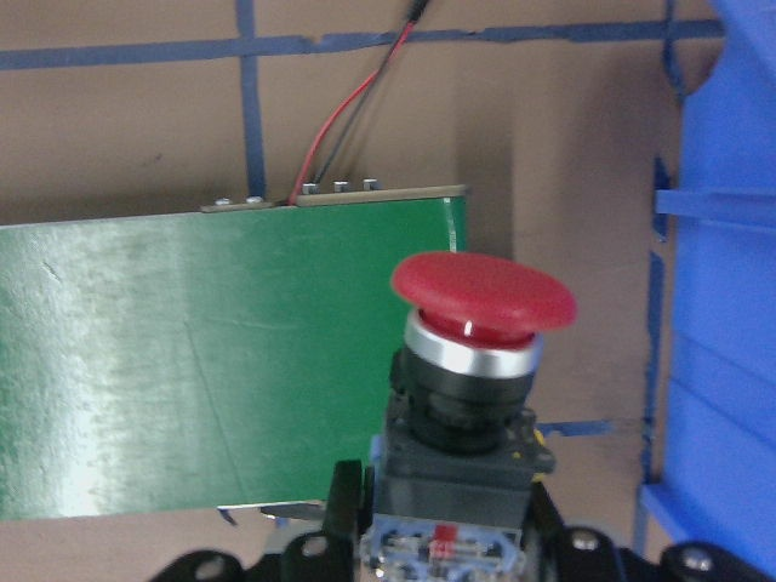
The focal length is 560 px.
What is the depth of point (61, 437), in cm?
28.4
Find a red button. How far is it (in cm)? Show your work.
Position in the image: (480, 300)
Endpoints: (391, 280), (573, 321)
Apparent size = sqrt((573 - 391)^2 + (321 - 280)^2) = 187 px
Real size ≈ 4.3 cm
Distance from the camera = focal length * real size / apparent size = 560 * 4.3 / 187 = 12.9 cm
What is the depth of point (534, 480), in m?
0.14
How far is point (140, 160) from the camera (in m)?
0.33
